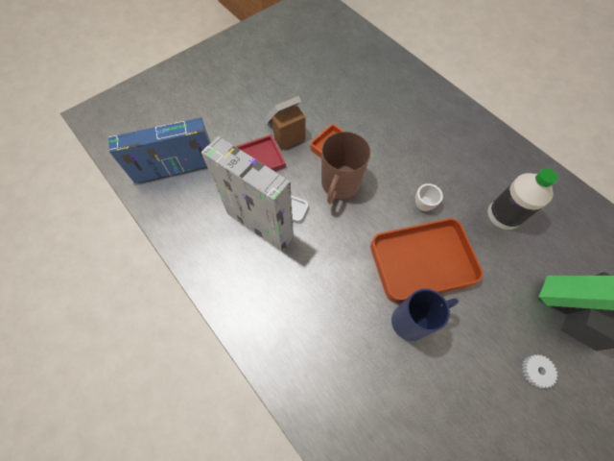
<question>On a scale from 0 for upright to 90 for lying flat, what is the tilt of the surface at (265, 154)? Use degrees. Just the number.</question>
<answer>90</answer>
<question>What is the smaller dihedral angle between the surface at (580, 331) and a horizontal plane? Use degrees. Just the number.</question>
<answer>90</answer>
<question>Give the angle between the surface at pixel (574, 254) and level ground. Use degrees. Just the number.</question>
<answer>0</answer>
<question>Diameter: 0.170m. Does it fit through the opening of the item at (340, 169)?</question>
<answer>No.</answer>
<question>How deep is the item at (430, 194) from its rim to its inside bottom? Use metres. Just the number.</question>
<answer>0.035</answer>
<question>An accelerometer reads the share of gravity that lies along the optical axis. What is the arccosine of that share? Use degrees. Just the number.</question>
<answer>25</answer>
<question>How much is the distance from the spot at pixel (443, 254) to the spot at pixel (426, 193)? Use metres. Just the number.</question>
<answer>0.133</answer>
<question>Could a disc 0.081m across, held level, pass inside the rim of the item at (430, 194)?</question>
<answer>No.</answer>
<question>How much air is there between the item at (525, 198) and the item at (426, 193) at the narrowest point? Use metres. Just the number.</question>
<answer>0.107</answer>
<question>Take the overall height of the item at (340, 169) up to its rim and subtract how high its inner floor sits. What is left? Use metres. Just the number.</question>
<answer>0.105</answer>
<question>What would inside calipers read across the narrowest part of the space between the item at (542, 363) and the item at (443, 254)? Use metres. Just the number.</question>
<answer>0.146</answer>
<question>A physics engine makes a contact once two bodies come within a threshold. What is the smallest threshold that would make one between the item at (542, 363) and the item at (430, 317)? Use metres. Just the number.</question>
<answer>0.155</answer>
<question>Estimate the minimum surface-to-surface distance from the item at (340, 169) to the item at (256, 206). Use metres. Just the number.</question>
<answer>0.084</answer>
